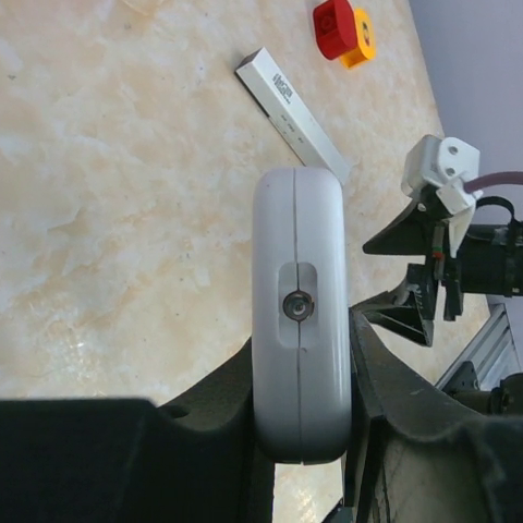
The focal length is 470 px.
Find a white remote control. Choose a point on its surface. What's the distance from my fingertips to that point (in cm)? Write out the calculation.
Where the fingertips would meet: pixel (316, 322), depth ≈ 14.9 cm
White remote control: pixel (300, 337), depth ≈ 8.3 cm
Ahead = object depth - fingertip depth = 8.3 - 14.9 = -6.6 cm
Right of the fingertips ≈ -0.3 cm
Down from the fingertips ≈ -0.6 cm
Straight-line distance = √(ahead² + right² + down²) = √((-6.6)² + (-0.3)² + (-0.6)²) = 6.6 cm
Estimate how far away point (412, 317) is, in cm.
39.2
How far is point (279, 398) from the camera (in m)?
0.081
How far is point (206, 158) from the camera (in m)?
0.383
